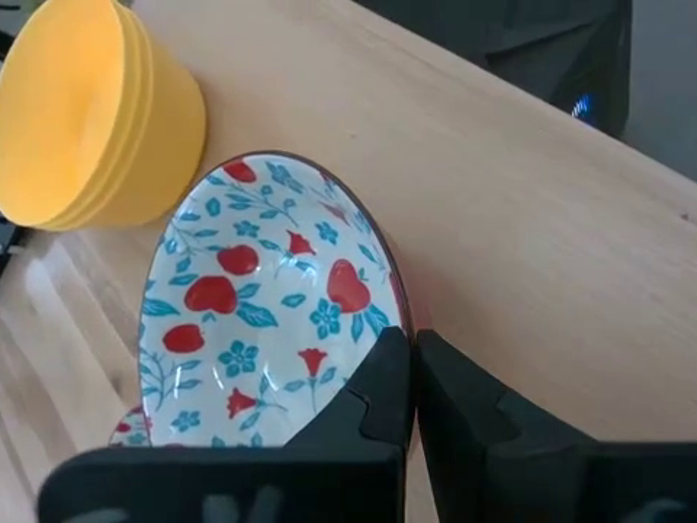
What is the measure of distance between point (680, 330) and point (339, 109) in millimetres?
159

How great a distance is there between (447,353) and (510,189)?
4.03 inches

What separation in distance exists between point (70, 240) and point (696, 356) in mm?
627

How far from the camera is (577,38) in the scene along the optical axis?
24.26 inches

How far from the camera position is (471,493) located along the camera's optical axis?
64 millimetres

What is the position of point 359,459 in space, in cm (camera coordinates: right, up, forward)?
(0.1, -1.5, 3.5)

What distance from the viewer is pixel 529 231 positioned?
0.547 ft

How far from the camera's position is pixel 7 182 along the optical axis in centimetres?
25.1

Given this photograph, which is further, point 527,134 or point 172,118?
point 172,118

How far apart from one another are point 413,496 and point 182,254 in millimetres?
123

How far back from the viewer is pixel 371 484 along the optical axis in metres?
0.04

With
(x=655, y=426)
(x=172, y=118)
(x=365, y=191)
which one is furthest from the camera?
(x=172, y=118)

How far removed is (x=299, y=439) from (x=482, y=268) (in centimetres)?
12.9

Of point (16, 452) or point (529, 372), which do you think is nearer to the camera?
point (529, 372)

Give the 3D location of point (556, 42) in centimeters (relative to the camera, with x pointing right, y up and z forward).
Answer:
(28.4, 29.7, 62.8)

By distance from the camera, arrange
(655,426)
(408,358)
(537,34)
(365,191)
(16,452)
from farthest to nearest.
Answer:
1. (537,34)
2. (16,452)
3. (365,191)
4. (655,426)
5. (408,358)

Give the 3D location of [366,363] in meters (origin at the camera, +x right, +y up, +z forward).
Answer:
(0.003, -0.019, 0.085)

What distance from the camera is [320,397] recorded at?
163 millimetres

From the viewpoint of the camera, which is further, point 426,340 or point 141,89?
point 141,89

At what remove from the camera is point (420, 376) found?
88mm

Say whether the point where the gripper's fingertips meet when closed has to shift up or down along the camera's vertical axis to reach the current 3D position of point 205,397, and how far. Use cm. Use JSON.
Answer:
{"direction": "down", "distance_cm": 2.9}

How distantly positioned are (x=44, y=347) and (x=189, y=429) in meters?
0.52

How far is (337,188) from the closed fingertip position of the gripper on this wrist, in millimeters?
44

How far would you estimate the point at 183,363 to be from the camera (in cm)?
17.2

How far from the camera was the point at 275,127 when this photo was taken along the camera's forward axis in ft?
0.77

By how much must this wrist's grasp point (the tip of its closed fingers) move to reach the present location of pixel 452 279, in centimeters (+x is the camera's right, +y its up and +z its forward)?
(2.5, 1.2, 7.0)

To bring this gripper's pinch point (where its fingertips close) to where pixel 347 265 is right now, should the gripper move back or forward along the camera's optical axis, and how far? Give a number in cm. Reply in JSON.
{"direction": "forward", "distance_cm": 4.5}
